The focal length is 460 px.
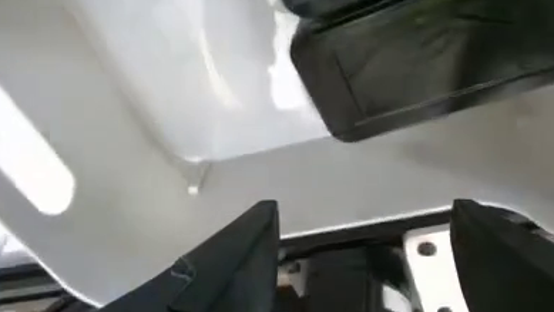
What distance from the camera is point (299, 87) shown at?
0.20 m

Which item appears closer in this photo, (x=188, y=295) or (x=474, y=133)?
(x=188, y=295)

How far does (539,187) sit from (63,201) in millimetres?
165

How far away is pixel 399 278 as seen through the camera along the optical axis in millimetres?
221

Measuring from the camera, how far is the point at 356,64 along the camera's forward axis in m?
0.10

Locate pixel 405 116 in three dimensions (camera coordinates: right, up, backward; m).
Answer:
(0.031, 0.010, -0.109)

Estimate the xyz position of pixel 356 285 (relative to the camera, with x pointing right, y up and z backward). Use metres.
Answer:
(0.037, -0.060, -0.212)

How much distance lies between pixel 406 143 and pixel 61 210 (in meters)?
0.13

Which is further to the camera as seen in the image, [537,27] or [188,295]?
[537,27]

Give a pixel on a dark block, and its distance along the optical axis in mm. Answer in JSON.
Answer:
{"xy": [435, 40], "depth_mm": 95}

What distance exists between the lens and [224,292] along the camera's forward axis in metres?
0.07

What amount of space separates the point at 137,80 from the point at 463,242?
0.16 meters

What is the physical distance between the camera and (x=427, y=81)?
10.1cm

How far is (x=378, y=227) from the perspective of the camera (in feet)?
0.75

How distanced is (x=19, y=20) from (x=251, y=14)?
0.08 meters

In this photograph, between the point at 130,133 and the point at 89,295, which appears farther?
the point at 130,133

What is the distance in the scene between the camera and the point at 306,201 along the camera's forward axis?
189mm

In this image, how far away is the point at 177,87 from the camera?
211 millimetres
